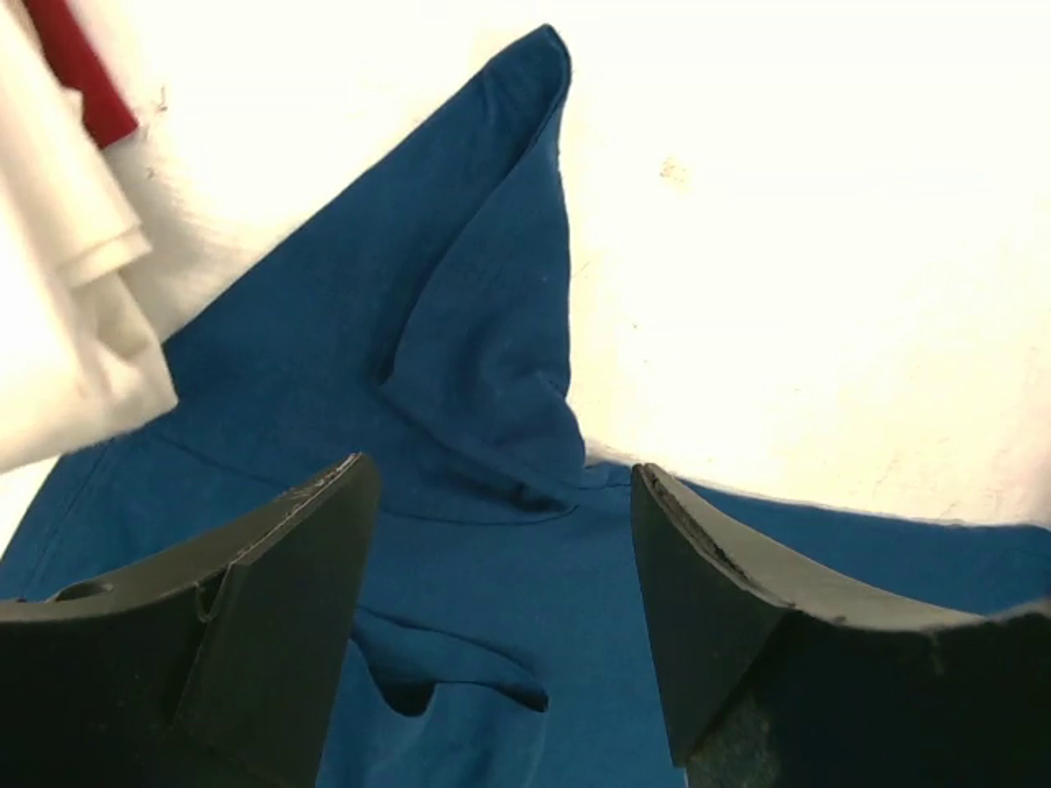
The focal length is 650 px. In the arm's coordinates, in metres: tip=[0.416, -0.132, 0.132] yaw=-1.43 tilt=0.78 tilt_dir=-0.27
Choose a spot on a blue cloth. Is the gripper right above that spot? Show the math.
Blue cloth: at (399, 335)
Spot straight below the gripper: (414, 399)
Error right in the picture ~ -0.004 m
Error up in the picture ~ 0.024 m
Picture right, in the arm's axes = (cos(yaw), sin(yaw)) = (cos(-1.43), sin(-1.43)) = (0.140, -0.990)
Picture up, in the arm's axes = (-sin(yaw), cos(yaw)) = (0.990, 0.140)
Move = error right * picture right + error up * picture up = -0.004 * (0.140, -0.990) + 0.024 * (0.990, 0.140) = (0.023, 0.007) m
Goal = tip + move = (0.416, -0.132) + (0.023, 0.007) = (0.439, -0.125) m
Length of the move = sqrt(0.023**2 + 0.007**2) = 0.024 m
Lined up (within 0.02 m)? 0.024 >= 0.02, so no
